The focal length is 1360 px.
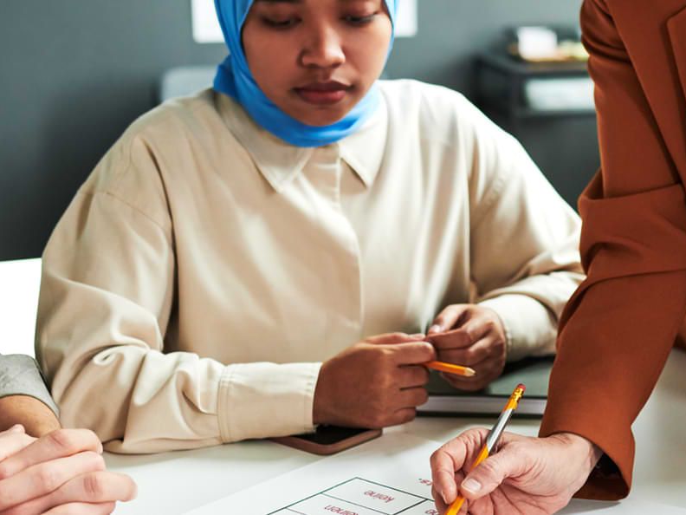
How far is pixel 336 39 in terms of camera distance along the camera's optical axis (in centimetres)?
161

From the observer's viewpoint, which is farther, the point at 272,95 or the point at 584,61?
the point at 584,61

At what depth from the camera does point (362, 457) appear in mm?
1331

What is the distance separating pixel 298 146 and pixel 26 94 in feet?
10.0

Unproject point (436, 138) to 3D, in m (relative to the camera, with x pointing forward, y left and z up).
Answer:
(1.80, -0.13, 0.16)

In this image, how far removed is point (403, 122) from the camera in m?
1.79

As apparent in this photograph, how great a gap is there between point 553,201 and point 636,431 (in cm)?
55

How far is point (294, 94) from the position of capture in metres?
1.63

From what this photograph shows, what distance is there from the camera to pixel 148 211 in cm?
161

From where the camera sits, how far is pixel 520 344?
64.8 inches

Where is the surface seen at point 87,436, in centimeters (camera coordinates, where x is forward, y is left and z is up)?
(122, 22, -16)

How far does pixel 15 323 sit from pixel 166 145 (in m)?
0.69

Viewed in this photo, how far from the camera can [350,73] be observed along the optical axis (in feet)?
5.35

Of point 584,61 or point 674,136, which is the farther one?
point 584,61

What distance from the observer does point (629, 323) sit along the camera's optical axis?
4.32ft

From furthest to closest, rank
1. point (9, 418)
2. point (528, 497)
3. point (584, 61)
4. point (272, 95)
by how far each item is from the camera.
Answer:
point (584, 61) > point (272, 95) > point (9, 418) > point (528, 497)

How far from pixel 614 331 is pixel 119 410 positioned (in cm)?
52

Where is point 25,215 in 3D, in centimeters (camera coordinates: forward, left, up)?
(468, 106, 14)

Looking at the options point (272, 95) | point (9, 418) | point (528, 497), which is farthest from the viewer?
point (272, 95)

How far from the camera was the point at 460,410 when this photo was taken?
4.81ft

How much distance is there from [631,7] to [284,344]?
2.04 ft

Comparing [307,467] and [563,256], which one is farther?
[563,256]

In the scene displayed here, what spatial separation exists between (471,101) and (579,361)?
12.2 feet
